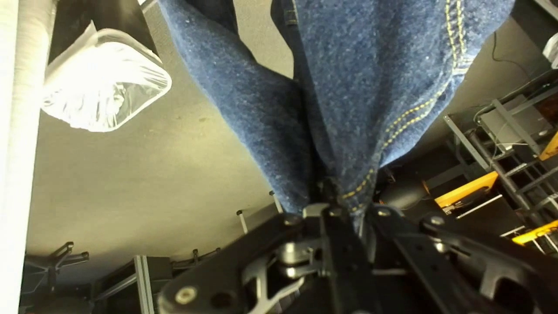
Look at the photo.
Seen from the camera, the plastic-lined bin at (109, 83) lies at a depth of 1.186 metres.
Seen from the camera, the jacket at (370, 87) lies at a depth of 0.148 metres.
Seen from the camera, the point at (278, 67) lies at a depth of 2.094 metres.
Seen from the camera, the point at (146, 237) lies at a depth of 3.790 metres.
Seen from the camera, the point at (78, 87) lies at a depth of 1.133 metres.
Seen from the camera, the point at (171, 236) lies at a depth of 4.006 metres.
